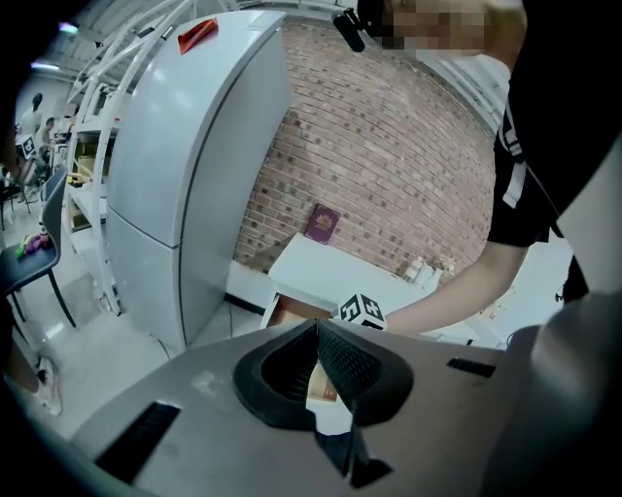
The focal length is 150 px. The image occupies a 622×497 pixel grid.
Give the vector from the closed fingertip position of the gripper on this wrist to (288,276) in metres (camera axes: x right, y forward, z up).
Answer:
(-0.081, 0.303, -0.027)

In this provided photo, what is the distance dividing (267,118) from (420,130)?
1003 mm

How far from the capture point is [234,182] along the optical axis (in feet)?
1.898

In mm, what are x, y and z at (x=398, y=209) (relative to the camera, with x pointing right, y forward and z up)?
(578, 899, 265)

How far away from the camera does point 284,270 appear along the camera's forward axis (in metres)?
0.430

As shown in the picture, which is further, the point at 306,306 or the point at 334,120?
the point at 334,120

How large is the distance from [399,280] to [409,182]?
2.241 feet

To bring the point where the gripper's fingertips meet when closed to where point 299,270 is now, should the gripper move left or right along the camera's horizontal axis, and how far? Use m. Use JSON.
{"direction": "left", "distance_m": 0.053}

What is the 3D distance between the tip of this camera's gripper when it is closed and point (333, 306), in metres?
0.363

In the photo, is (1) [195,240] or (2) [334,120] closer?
(1) [195,240]

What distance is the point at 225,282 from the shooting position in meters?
0.959

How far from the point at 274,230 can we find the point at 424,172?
1115mm

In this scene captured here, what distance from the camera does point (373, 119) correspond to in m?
0.724

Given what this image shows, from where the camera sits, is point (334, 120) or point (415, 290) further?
point (415, 290)

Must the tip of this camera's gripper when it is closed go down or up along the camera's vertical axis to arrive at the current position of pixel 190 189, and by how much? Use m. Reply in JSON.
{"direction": "up", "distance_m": 0.227}

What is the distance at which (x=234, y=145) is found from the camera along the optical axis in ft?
1.444

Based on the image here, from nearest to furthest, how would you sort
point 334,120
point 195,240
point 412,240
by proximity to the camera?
point 195,240, point 334,120, point 412,240

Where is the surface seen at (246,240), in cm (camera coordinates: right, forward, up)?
(-46.0, 95.4, 5.4)

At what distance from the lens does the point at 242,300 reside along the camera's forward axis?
1033 mm

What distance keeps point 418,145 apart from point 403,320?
3.699 feet

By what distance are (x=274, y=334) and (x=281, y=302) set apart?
0.509m

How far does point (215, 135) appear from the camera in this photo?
0.324m

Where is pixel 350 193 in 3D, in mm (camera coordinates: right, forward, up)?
(229, 873, 341)

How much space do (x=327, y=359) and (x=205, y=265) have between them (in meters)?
0.730

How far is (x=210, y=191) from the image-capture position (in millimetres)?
443

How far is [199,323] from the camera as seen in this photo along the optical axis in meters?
0.685

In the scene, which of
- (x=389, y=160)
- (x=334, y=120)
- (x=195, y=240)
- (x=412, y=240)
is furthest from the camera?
(x=412, y=240)
